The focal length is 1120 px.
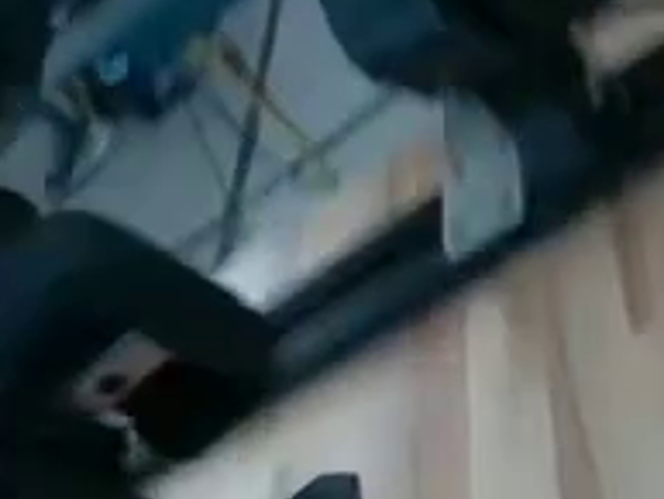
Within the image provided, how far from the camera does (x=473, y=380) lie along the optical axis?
20.53 inches

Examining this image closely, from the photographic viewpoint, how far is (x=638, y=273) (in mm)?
484

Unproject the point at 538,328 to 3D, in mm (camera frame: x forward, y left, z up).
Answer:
(511, -97, -37)

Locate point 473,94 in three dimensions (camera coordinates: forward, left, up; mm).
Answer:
(526, -68, 72)

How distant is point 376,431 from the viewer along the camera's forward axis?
552 mm

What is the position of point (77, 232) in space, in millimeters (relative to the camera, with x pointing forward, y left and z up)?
(217, 47, 3)

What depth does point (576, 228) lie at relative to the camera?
1.764 feet

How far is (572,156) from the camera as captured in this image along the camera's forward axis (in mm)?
530

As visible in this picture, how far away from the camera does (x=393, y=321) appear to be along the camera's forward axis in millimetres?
596

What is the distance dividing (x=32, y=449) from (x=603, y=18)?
457 millimetres

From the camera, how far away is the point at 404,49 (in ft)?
1.59

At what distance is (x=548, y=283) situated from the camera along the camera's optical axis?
0.53 metres

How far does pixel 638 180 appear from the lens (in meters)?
0.53

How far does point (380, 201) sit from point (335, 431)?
16.3 centimetres

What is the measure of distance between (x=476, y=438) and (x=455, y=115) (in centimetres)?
15.7
